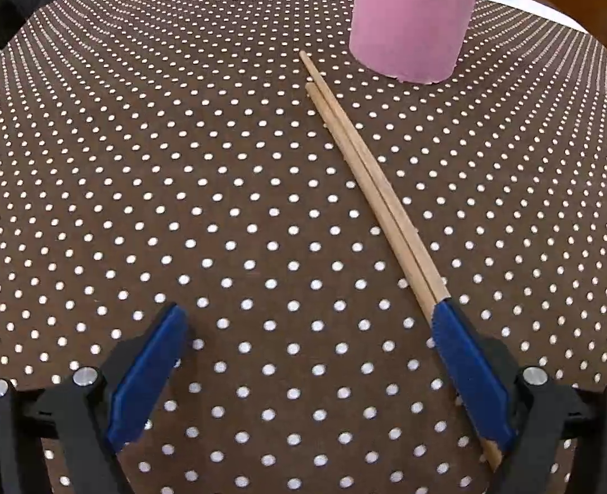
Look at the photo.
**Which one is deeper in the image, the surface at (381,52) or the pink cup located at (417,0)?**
The surface at (381,52)

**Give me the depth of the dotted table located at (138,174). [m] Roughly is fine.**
0.15 metres

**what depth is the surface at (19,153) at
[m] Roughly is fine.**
0.16 metres

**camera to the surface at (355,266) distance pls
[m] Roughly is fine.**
0.14 metres

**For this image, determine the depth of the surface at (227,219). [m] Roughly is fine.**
0.14 metres

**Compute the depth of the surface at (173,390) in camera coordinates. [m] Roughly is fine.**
0.11 metres

